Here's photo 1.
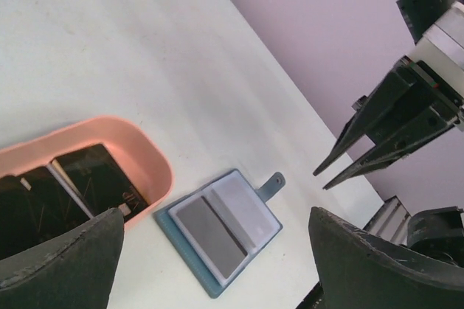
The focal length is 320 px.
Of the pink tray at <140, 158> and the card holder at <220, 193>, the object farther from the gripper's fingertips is the card holder.
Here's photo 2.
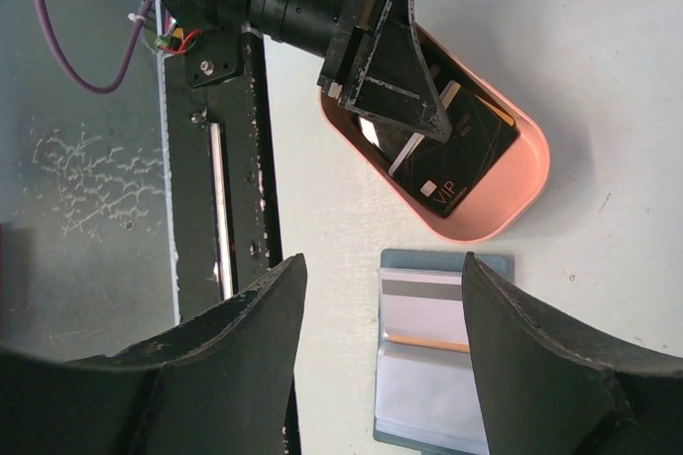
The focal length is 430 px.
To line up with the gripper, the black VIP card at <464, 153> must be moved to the left in this image.
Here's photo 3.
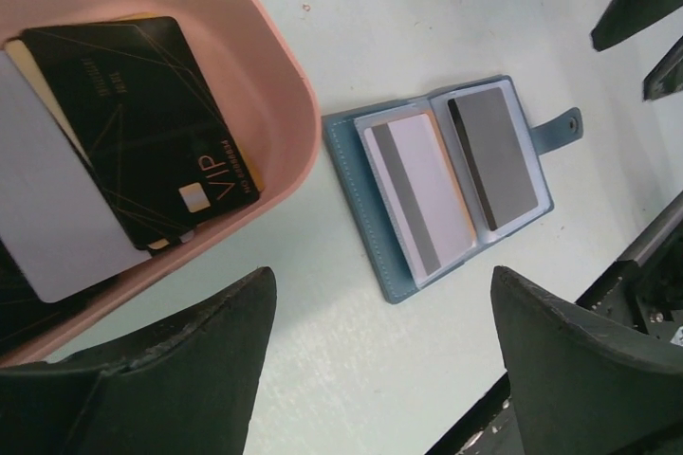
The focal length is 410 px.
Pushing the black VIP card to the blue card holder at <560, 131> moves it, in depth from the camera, farther
